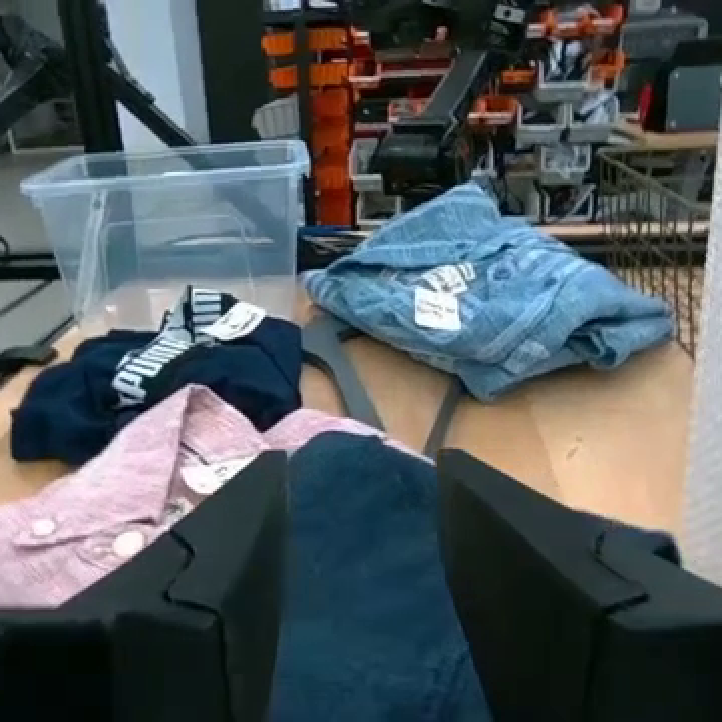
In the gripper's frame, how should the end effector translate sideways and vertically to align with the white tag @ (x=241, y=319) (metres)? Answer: left: 0.055 metres / down: 0.098 metres
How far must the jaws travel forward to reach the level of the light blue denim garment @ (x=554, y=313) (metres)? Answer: 0.343 metres
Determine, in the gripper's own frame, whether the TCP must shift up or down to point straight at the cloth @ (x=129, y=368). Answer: down
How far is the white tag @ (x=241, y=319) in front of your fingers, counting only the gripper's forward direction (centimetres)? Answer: 41.7 centimetres
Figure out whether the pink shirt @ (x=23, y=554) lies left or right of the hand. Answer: left
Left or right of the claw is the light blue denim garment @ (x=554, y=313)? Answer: right
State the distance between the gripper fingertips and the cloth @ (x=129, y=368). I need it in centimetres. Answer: 37.0 centimetres
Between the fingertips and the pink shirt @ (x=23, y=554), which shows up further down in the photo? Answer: the pink shirt @ (x=23, y=554)
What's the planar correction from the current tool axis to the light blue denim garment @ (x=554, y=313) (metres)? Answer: right: 0.172 metres / down: 0.071 metres
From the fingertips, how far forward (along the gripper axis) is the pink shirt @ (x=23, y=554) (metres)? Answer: 0.134 metres
